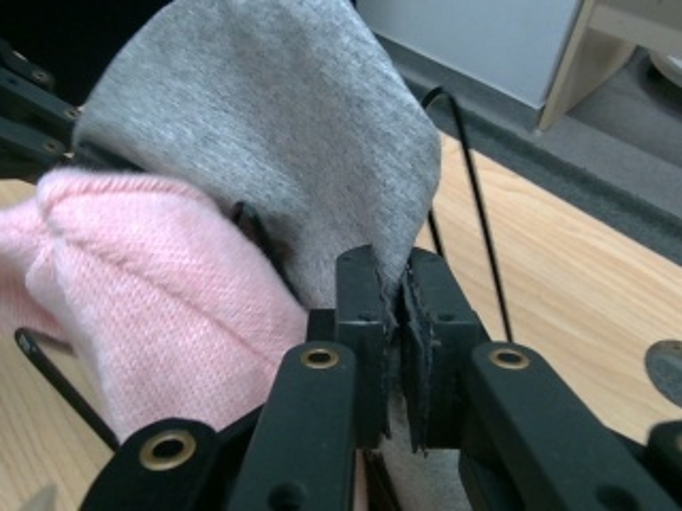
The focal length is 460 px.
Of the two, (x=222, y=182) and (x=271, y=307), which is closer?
(x=271, y=307)

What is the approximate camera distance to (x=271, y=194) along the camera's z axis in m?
0.142

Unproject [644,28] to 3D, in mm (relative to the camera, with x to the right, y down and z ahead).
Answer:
(714, -533, 1070)

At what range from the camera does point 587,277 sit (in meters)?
0.335

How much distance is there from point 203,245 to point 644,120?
167.4 centimetres

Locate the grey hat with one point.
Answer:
[280,118]

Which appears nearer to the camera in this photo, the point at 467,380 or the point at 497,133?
the point at 467,380

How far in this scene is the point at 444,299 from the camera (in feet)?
0.280

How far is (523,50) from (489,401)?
4.722 ft

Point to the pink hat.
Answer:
(160, 309)

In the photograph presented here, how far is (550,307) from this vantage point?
31.9cm

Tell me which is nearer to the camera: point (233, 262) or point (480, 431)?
point (480, 431)

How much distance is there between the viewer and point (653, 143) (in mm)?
1342

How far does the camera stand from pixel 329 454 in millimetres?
52

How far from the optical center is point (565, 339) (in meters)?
0.304

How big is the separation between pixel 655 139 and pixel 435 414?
1610 mm

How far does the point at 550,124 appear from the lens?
1.392 meters

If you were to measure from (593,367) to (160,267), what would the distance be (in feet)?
0.925

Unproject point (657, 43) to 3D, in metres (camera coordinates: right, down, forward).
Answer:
(0.742, -0.497, 1.067)
